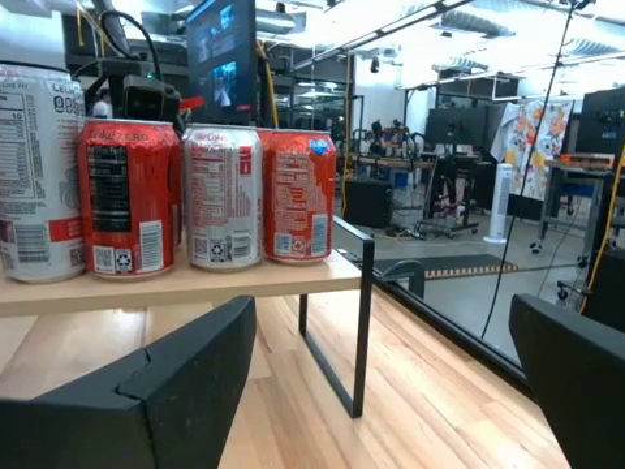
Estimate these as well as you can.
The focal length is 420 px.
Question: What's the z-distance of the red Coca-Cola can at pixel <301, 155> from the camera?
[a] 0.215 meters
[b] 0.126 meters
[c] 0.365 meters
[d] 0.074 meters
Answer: [c] 0.365 meters

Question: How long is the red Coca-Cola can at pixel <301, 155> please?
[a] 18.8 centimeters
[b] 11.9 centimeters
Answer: [b] 11.9 centimeters

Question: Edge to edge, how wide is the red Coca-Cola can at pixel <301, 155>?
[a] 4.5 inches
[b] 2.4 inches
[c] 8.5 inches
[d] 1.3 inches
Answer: [b] 2.4 inches

